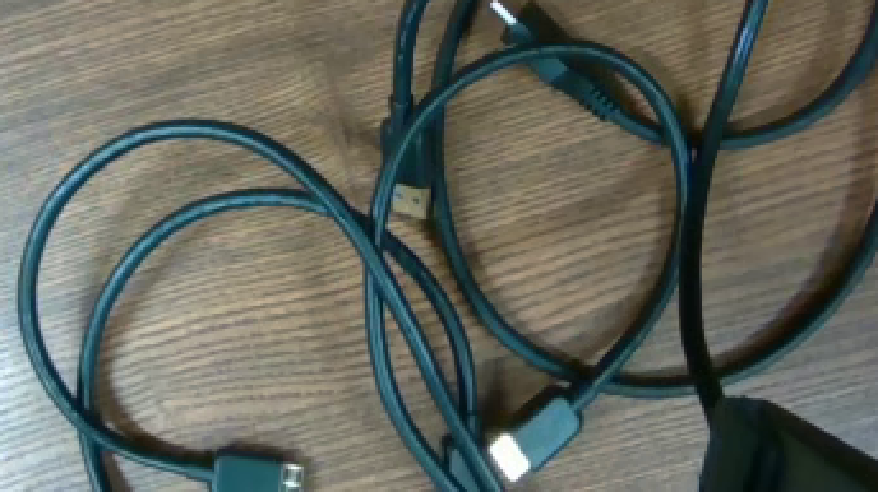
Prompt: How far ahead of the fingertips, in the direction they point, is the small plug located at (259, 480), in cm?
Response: 10.6

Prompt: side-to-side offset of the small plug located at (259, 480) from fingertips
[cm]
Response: left: 2.0

